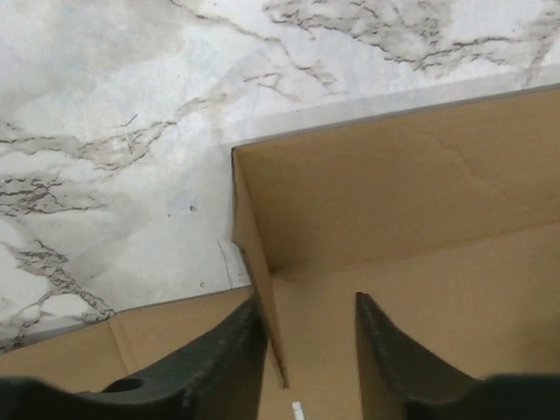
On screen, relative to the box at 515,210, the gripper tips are lower.
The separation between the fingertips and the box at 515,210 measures 10cm.
